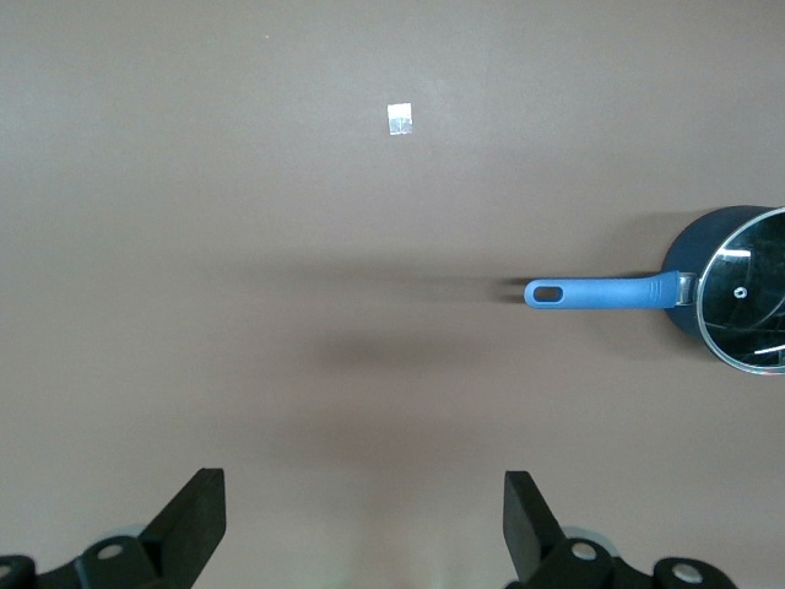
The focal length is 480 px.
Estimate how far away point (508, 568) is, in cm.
65.1
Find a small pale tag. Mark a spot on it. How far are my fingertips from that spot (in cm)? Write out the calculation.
Where the fingertips would meet: pixel (366, 479), depth ≈ 16.4 cm
Small pale tag: pixel (399, 120), depth ≈ 50.5 cm
Ahead = object depth − fingertip depth = 50.5 − 16.4 = 34.1 cm
Right of the fingertips ≈ 1.3 cm
Down from the fingertips ≈ -25.3 cm
Total distance = √(ahead² + right² + down²) = √(34.1² + 1.3² + (-25.3)²) = 42.5 cm
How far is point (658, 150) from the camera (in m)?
0.507
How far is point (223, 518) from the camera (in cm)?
15.6
